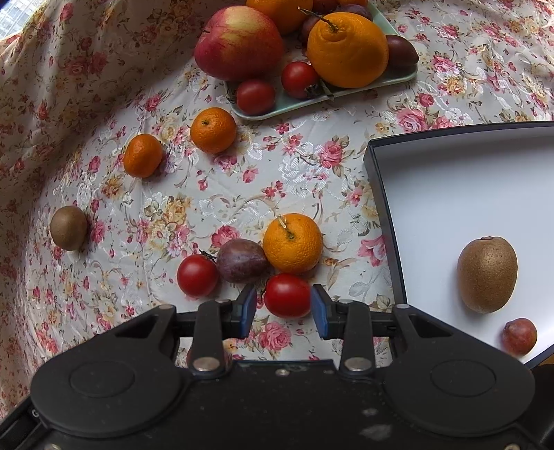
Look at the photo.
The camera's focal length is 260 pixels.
**If a robot sorting these two by position mixed up its rule and ordered them right-to-left instead of left-to-right, which comes first, the brown kiwi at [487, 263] or the cherry tomato at [287, 293]?**
The brown kiwi.

**Passing an item from the spot of the cherry tomato at [287, 293] to the spot of the brown kiwi, which image direction does it move: right or left?**
Right.

